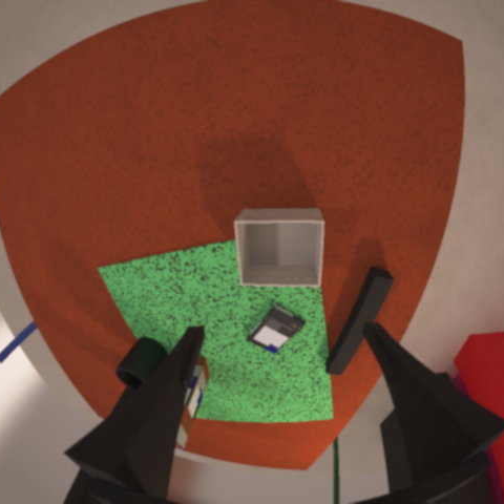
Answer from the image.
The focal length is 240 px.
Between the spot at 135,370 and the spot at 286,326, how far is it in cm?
roughly 21 centimetres
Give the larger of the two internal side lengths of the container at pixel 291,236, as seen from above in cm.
roughly 7 centimetres
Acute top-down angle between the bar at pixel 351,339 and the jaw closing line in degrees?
roughly 80 degrees
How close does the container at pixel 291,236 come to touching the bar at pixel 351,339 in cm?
roughly 6 centimetres
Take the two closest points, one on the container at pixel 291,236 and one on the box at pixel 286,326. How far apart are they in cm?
roughly 5 centimetres
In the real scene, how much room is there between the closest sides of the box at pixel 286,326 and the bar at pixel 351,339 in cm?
roughly 5 centimetres
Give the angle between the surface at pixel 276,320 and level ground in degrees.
roughly 0 degrees
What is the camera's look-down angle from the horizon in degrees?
roughly 64 degrees
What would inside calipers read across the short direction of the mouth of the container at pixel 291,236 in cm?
roughly 6 centimetres
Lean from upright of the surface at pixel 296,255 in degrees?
roughly 90 degrees
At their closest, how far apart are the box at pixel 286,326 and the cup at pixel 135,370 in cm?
roughly 14 centimetres
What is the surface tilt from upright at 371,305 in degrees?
roughly 90 degrees
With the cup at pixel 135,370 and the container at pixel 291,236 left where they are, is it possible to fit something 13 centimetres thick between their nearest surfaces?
yes
